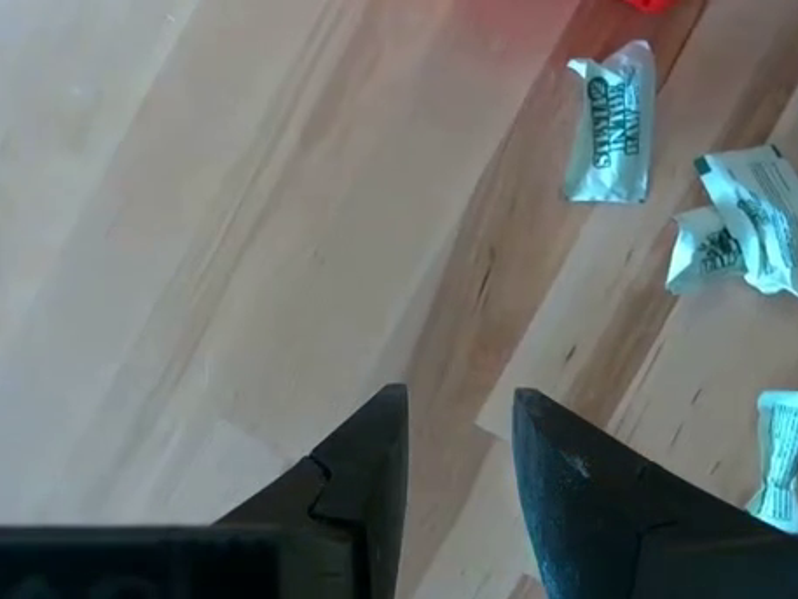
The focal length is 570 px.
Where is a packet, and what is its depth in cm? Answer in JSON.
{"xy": [608, 165], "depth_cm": 21.4}
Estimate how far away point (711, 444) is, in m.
0.213
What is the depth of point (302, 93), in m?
0.225
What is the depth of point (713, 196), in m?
0.209
